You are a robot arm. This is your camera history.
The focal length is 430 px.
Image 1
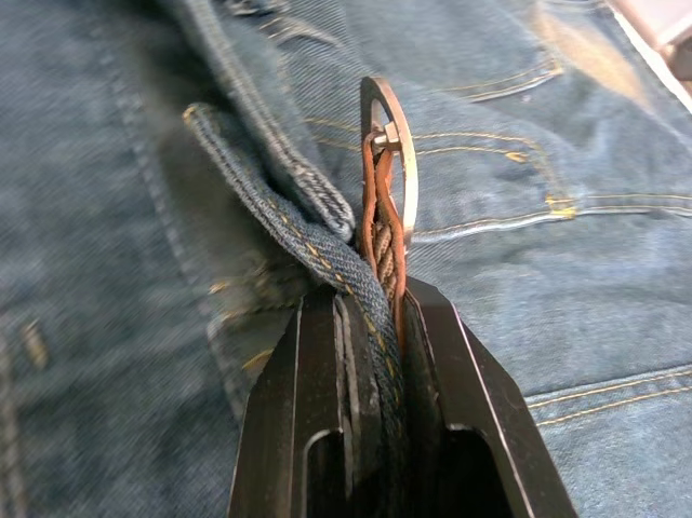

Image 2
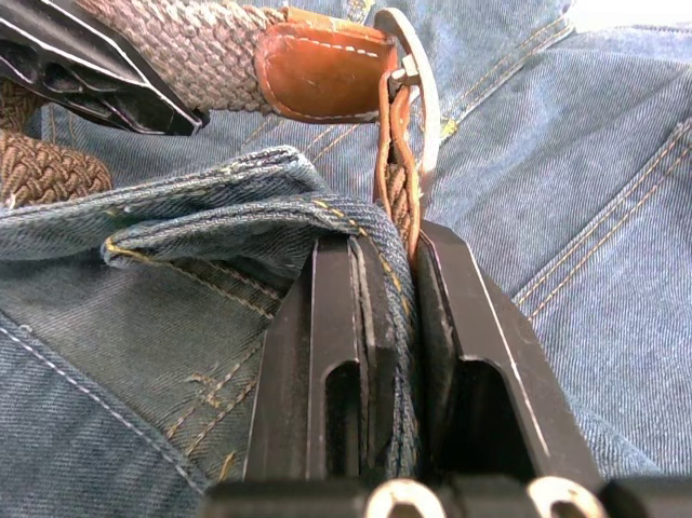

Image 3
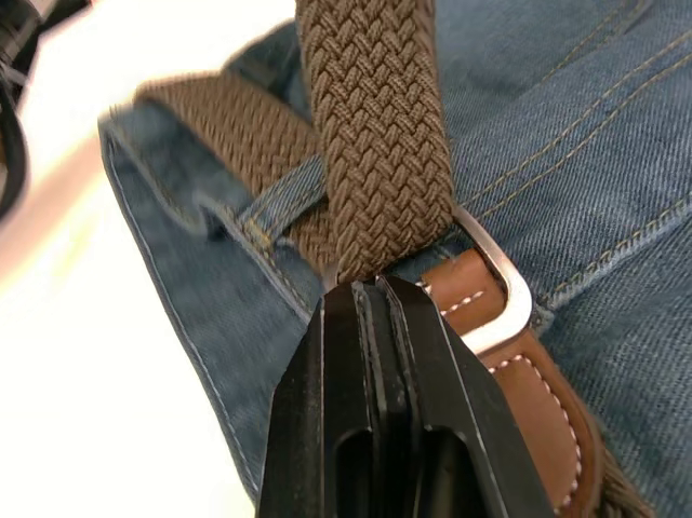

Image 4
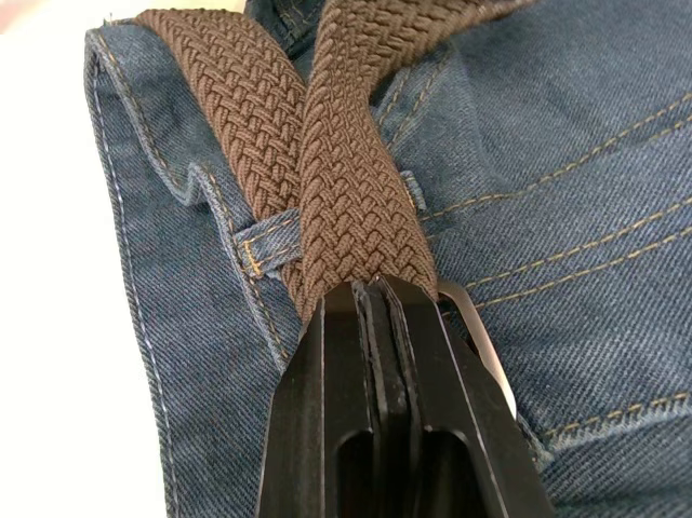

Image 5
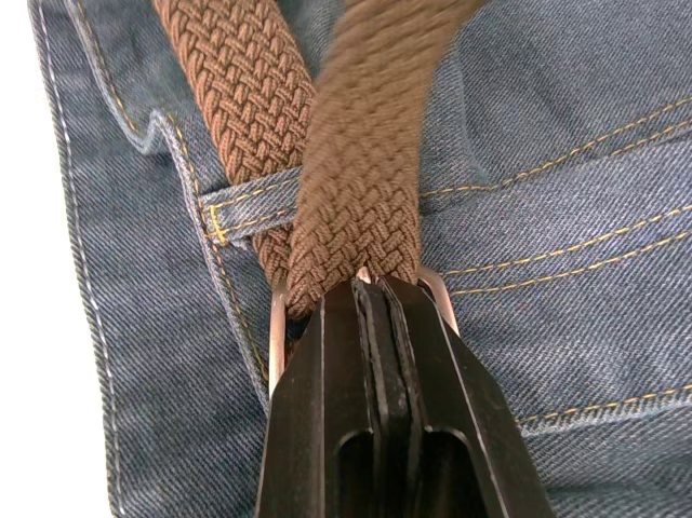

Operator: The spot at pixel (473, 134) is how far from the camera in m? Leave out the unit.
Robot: 0.127
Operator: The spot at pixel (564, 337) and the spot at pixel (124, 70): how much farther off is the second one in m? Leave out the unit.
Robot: 0.037
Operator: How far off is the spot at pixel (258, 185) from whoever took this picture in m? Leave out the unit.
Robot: 0.101
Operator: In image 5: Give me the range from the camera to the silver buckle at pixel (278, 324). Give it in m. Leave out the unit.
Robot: 0.087
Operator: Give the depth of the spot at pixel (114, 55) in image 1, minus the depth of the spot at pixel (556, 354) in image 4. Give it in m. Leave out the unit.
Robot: 0.031
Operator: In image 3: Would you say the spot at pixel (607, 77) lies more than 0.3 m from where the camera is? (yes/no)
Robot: no
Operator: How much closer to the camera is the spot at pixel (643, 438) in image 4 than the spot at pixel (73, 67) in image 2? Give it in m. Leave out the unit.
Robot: 0.024
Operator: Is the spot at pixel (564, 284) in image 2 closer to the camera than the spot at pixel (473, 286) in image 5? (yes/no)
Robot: no
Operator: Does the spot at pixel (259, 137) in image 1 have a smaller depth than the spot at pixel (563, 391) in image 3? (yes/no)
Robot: no
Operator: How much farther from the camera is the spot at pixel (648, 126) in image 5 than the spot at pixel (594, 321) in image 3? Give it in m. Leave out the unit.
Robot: 0.032
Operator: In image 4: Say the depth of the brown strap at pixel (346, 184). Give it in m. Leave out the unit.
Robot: 0.101
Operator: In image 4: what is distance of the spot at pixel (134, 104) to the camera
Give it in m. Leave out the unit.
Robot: 0.139
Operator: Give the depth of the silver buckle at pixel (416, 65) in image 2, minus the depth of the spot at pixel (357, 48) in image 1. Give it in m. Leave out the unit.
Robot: -0.096
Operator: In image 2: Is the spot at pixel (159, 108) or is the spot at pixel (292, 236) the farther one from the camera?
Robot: spot at pixel (159, 108)
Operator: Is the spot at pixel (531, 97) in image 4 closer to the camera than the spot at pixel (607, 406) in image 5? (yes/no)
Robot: no
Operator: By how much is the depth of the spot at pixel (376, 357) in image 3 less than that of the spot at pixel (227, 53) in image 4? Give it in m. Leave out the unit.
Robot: 0.056
